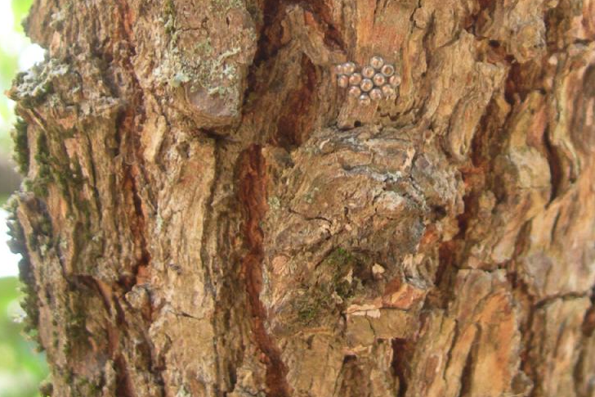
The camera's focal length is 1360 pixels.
- Any idea how wide the knot on trunk at [356, 231] is (centimeters)? No need to be exact. Tell me briefly.
- The physical width of the knot on trunk at [356, 231] comes out to 3 centimeters.
